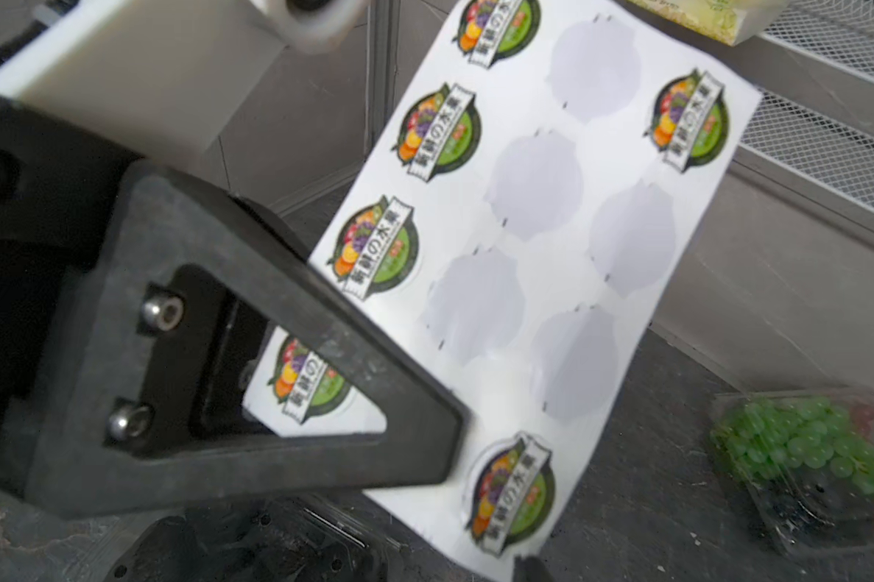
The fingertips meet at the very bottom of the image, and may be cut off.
finger-to-white sticker sheet at pixel (514, 225) gap - 7 centimeters
